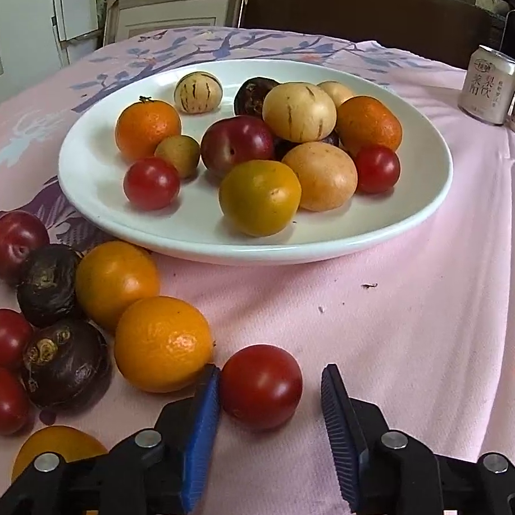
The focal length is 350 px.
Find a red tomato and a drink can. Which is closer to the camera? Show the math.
Red tomato: at (259, 379), depth ≈ 10.8 cm
Drink can: at (493, 75), depth ≈ 27.7 cm
Comparison: 10.8 < 27.7
Closer: red tomato
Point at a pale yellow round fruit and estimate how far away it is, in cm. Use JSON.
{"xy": [325, 172], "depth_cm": 16.8}
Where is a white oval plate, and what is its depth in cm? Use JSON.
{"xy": [191, 230], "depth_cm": 17.1}
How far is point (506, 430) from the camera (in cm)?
11.4
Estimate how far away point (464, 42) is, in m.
0.77
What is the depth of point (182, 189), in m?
0.19
